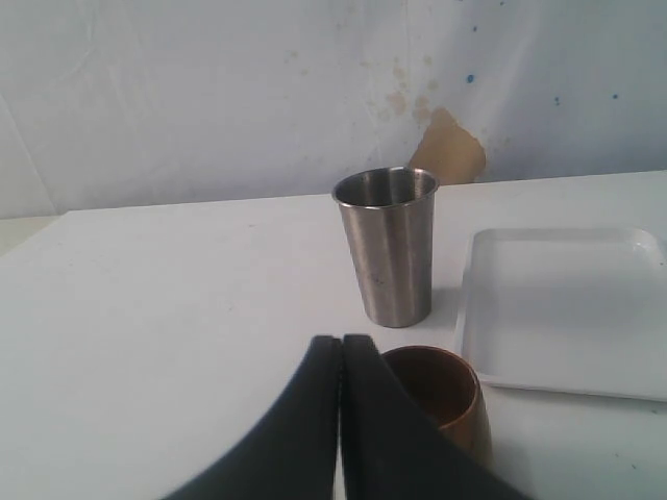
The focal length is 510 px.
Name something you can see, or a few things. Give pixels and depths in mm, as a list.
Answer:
- steel tumbler (388, 245): 382 mm
- white tray (568, 314): 418 mm
- squat brown cup (443, 389): 291 mm

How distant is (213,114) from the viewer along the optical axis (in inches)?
30.11

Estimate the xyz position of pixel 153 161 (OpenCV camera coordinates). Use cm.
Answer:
(-28.0, -10.3, 81.2)

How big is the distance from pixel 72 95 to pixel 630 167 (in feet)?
2.669

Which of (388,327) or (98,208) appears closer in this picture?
(388,327)

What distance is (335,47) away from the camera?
2.303ft

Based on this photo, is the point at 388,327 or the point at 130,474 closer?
the point at 130,474

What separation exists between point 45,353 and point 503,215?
0.497 meters

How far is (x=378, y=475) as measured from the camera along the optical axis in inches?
2.54

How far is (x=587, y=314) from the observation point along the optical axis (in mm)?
415

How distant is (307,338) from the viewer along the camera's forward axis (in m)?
0.437

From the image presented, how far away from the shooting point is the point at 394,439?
0.244ft

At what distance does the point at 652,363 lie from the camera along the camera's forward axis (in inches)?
14.11

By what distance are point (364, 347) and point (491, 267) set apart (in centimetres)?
41.7

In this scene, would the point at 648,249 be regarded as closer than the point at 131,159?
Yes

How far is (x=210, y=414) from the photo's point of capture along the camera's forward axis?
372mm

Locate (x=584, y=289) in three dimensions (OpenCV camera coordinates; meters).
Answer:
(0.217, 0.053, 0.446)

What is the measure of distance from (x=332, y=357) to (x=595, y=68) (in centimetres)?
70.3
